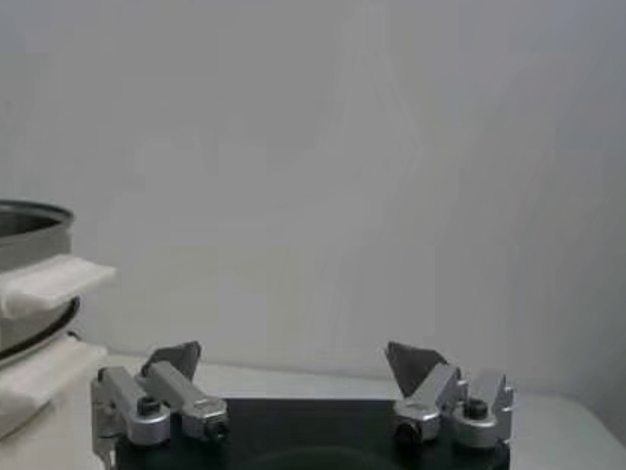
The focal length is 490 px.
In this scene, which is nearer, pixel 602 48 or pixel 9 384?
pixel 9 384

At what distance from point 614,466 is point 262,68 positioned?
0.548 m

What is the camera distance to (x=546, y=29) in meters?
0.550

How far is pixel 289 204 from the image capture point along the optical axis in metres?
0.607

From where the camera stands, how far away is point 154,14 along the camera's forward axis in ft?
1.899

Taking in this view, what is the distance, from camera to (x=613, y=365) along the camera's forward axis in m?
0.613

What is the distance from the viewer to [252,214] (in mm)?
612

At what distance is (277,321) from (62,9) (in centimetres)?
47.5

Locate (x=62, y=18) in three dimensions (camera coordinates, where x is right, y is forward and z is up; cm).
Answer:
(-31.3, 58.7, 26.9)

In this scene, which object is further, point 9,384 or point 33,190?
point 33,190

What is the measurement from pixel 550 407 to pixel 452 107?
0.363 meters

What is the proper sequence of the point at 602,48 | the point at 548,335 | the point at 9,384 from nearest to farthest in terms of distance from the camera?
the point at 9,384
the point at 602,48
the point at 548,335

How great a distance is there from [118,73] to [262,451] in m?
0.572

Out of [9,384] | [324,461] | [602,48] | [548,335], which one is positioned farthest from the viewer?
[548,335]

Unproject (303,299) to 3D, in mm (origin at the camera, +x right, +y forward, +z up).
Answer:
(-14, 626, -81)

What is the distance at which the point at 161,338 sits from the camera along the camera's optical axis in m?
0.648

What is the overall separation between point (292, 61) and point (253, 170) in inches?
5.39

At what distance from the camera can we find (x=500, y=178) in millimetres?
583

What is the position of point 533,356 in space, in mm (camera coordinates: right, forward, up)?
(265, 618, -146)

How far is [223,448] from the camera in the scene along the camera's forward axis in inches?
5.54

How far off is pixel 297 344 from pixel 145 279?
0.712 ft

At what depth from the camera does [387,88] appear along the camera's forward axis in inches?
22.59
